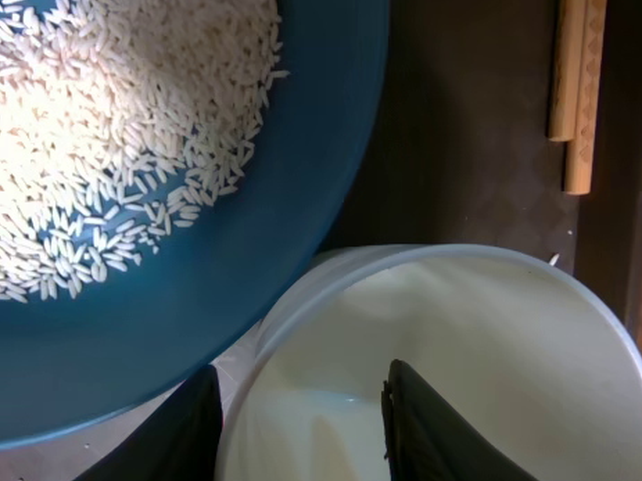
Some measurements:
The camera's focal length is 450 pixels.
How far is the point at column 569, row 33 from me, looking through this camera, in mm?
153
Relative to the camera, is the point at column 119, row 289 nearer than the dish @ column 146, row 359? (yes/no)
no
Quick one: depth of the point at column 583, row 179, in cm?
15.9
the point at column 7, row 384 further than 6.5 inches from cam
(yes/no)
no
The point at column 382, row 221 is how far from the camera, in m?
0.156
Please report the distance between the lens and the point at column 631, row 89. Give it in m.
0.160
